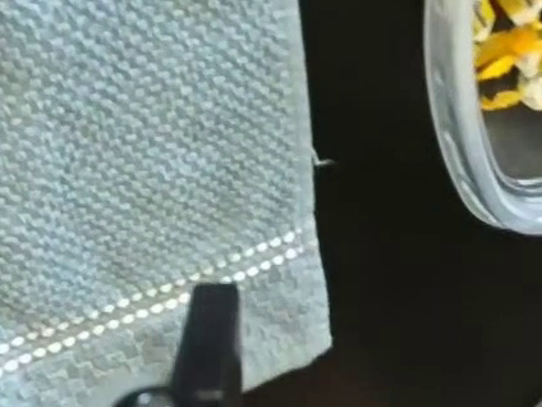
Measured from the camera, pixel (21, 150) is 29.2 cm away.
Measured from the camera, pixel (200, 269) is 34.3 cm away.
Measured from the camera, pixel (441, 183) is 36.7 cm away.
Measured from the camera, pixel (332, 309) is 38.2 cm away.
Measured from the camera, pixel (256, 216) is 33.8 cm away.
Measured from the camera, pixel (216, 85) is 30.4 cm away.
